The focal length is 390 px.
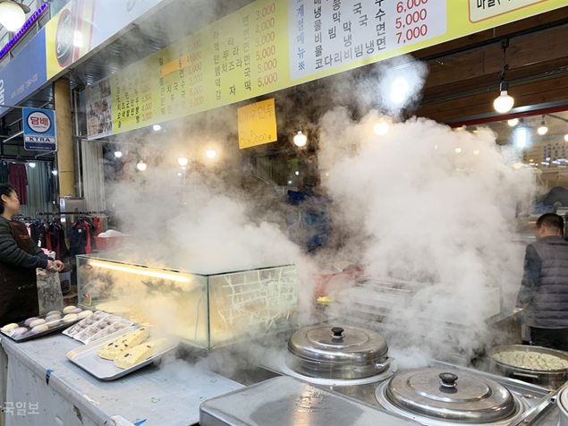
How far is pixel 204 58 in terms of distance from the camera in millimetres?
3261

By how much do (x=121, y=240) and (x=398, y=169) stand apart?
9.94 feet

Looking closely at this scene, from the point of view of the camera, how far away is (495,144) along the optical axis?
11.7ft

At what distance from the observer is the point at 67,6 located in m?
4.07

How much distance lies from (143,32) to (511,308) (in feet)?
12.1

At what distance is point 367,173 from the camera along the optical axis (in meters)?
2.75

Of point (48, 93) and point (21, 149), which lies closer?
point (48, 93)

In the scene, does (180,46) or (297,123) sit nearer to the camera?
(180,46)

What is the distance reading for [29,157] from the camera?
11.6m

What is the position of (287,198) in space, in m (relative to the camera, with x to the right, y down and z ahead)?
(0.05, -0.22, 5.79)

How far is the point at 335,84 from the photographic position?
3.44m

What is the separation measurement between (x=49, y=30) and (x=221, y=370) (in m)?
4.50

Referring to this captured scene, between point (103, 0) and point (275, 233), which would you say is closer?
point (275, 233)

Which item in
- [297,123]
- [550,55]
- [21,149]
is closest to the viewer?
[550,55]

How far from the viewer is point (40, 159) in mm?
11312

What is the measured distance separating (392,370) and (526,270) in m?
2.31

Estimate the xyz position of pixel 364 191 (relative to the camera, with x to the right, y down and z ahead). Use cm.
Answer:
(58, -15, 285)

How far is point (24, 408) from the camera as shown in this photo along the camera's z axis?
95.2 inches

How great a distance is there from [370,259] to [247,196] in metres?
1.67

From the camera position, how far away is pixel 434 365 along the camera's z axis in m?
1.89

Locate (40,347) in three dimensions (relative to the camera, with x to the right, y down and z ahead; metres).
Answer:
(-1.51, 0.84, 2.45)

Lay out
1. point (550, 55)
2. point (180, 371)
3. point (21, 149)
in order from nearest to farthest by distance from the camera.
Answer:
1. point (180, 371)
2. point (550, 55)
3. point (21, 149)

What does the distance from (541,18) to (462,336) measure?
8.70 ft
